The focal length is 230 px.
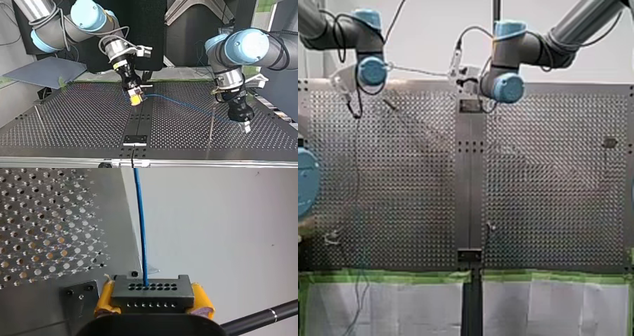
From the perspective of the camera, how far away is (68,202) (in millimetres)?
353

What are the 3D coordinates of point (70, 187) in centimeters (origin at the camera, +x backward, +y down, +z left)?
(-35.5, -9.9, 12.0)

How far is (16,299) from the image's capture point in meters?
0.325

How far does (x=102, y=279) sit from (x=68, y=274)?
0.165 ft

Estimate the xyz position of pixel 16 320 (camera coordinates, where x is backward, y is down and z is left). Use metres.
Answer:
(-0.323, 0.097, 0.186)

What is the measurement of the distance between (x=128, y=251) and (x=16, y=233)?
16.4 cm

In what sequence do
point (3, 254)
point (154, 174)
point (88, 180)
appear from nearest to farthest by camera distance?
point (3, 254) → point (88, 180) → point (154, 174)

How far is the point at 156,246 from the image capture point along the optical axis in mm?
421

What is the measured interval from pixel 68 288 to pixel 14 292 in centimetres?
7.3

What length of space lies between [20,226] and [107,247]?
0.128m

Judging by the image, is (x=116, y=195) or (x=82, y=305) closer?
(x=82, y=305)

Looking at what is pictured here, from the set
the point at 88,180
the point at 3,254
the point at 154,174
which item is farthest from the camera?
the point at 154,174

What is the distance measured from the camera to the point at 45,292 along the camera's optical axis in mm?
336

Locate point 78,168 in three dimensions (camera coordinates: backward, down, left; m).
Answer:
(-0.361, -0.130, 0.110)

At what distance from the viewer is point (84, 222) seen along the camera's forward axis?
0.358 metres

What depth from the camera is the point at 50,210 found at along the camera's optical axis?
13.62 inches

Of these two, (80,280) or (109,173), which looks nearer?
(80,280)

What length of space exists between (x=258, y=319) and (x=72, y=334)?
354mm

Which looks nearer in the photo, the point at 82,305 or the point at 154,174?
the point at 82,305

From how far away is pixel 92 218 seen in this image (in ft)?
1.184

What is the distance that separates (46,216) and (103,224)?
84mm

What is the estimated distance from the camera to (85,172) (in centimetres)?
36.3

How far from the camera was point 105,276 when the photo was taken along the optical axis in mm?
357
